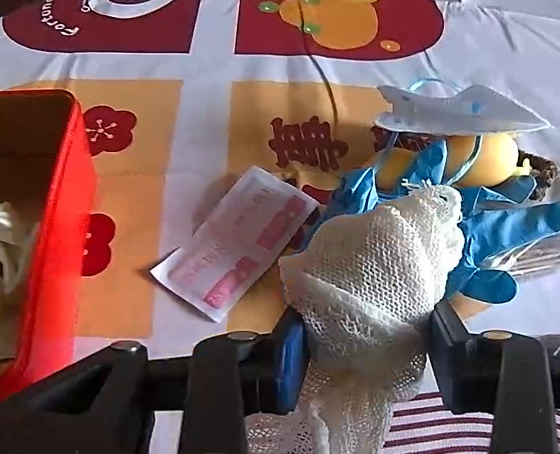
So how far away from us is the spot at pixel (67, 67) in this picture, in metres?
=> Around 0.412 m
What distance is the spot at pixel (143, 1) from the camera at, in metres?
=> Around 0.488 m
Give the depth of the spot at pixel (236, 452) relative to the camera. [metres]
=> Around 0.066 m
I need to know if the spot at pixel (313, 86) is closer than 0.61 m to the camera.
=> Yep
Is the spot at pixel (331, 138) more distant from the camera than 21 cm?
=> Yep
